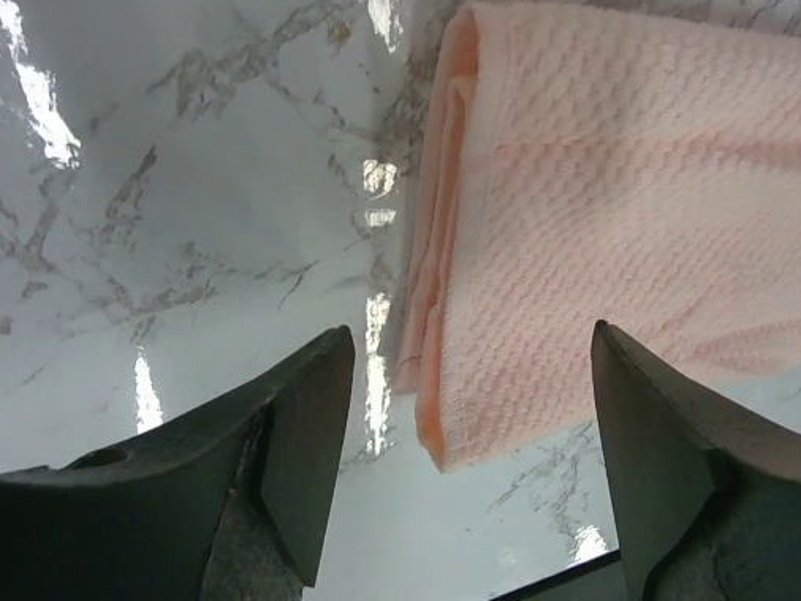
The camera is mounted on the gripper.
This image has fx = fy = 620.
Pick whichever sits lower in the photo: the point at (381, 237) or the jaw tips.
the jaw tips
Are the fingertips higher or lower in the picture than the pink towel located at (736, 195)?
lower
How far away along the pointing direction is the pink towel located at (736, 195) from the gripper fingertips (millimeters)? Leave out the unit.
49
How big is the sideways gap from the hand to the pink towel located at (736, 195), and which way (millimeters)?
right: 78
